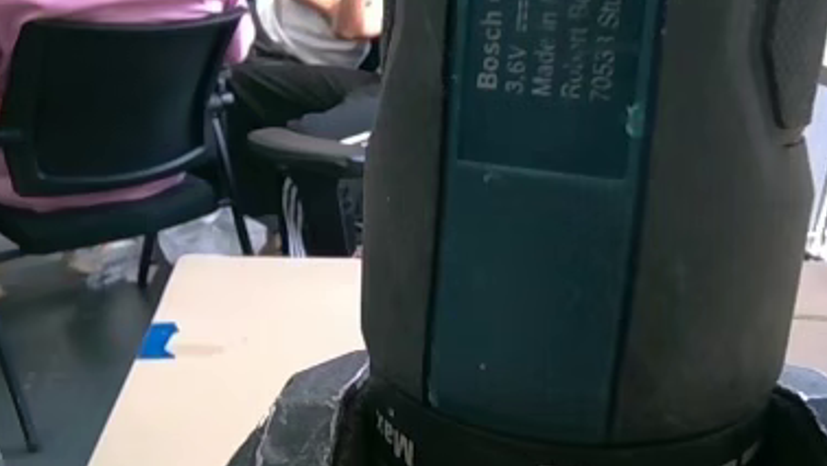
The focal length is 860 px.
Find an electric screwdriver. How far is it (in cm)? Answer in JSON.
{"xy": [587, 176], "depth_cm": 6.2}
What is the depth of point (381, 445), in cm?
7.5
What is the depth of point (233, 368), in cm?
49.7
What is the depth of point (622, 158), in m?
0.061
